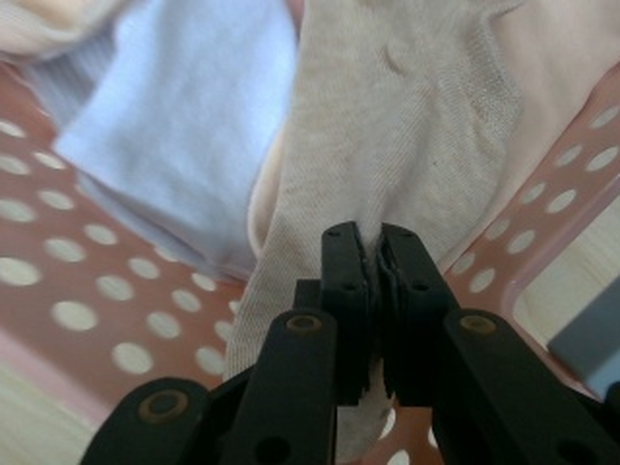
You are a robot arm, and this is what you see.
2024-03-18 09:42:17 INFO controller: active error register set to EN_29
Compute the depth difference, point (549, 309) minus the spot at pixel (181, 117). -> About 3.4 centimeters.
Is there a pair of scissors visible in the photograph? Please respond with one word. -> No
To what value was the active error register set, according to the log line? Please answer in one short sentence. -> The active error register was set to EN_29.
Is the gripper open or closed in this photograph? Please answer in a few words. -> Closed on the fabric
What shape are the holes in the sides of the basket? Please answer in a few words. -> Round or oval
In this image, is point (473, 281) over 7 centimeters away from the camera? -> Yep
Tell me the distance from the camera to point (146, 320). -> That's 10.6 centimeters.
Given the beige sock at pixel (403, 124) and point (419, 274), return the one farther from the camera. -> The farther one is the beige sock at pixel (403, 124).
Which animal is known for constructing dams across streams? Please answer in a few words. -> The beaver
